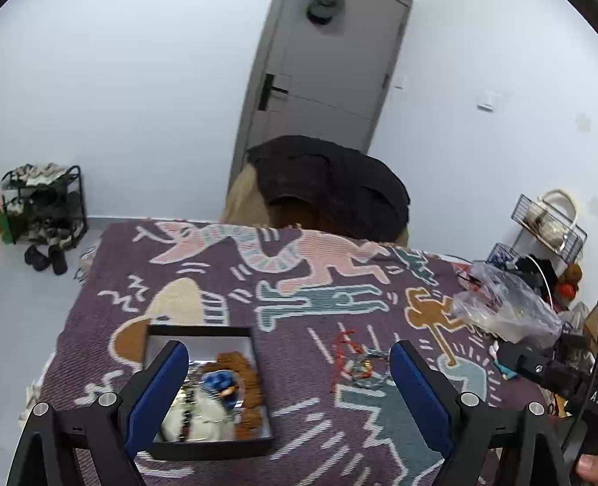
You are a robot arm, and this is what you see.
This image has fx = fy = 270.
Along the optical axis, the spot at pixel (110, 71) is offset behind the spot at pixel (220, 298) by 67.9cm.
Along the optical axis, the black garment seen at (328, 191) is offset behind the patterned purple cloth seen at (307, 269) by 24.2cm.
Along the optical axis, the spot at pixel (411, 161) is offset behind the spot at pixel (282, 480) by 121.3cm.
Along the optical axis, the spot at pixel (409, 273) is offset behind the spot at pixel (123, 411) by 48.8cm.
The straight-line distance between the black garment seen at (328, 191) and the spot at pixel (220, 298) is 45.4cm.
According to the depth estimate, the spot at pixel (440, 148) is 117.1cm from the camera.
